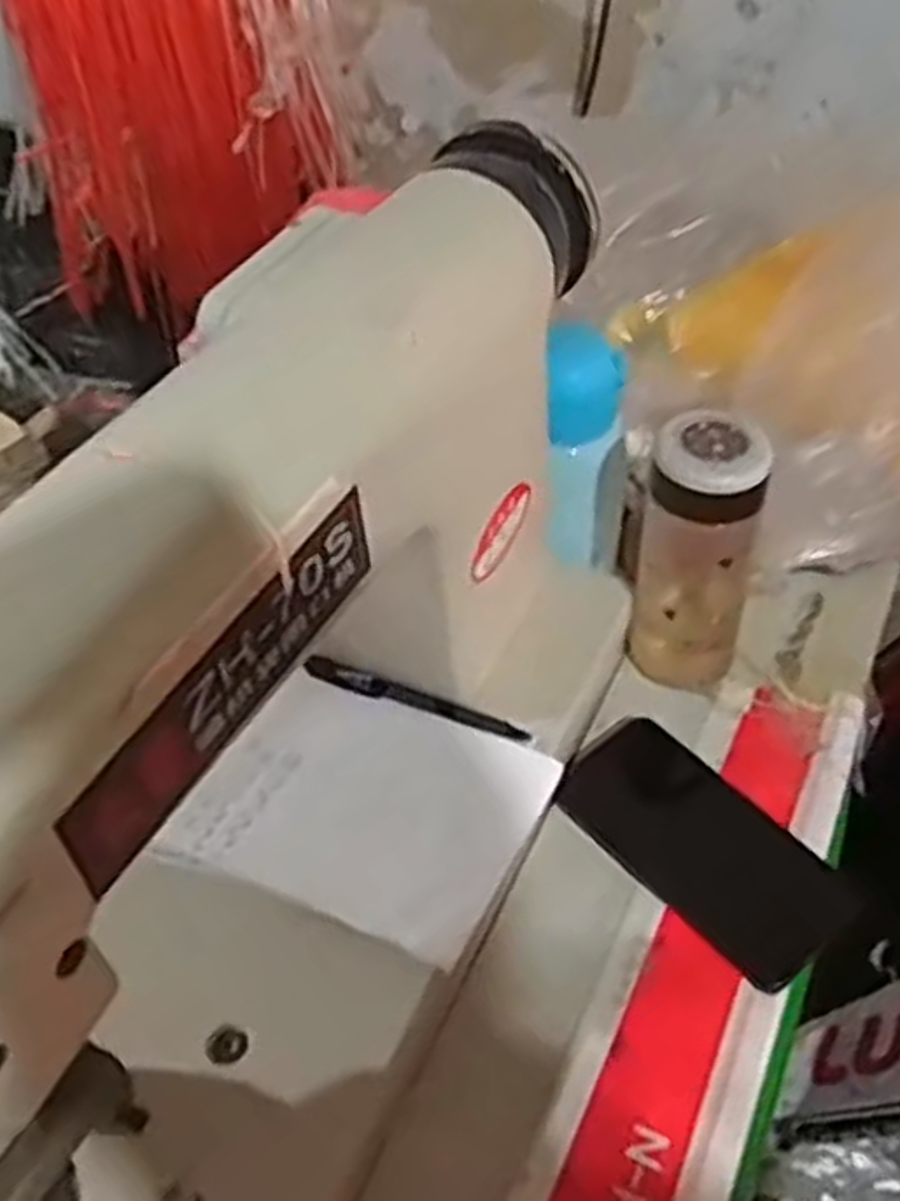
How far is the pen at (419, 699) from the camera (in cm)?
61.5
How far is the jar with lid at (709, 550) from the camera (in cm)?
66.0
